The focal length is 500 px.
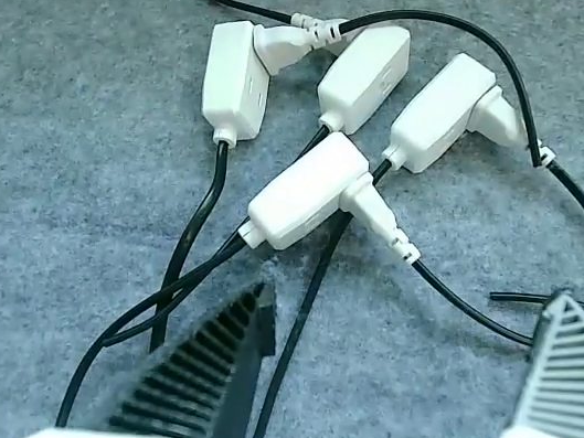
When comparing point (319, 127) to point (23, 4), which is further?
point (23, 4)

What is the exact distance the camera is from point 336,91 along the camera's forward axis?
0.719 feet

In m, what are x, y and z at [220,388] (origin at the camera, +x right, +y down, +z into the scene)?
(-0.013, 0.031, 0.092)

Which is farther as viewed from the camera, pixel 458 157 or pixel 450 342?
pixel 458 157

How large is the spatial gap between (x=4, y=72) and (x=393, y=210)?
0.716ft

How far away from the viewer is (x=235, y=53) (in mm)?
229

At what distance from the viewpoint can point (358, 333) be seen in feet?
0.67

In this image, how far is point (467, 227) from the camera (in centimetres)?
21.9

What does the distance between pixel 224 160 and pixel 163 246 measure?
4.8cm

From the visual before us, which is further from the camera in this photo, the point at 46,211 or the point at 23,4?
the point at 23,4

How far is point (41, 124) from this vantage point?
0.26 metres

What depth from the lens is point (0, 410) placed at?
20.5cm

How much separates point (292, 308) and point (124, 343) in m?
0.07

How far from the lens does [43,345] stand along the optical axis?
214 millimetres

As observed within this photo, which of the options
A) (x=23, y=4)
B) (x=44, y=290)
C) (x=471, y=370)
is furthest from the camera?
(x=23, y=4)

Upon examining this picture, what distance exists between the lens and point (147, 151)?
0.808ft

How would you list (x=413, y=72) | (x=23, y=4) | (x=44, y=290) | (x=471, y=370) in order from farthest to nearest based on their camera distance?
(x=23, y=4) > (x=413, y=72) > (x=44, y=290) > (x=471, y=370)

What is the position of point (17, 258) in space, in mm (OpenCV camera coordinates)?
(-125, 18, 230)

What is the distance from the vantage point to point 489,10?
265 mm

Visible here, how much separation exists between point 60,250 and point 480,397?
0.19 m

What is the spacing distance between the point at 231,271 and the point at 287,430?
6.9 cm

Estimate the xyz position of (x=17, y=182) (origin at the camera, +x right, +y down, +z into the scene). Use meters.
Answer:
(-0.133, -0.018, 0.245)

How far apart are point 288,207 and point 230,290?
1.98 inches
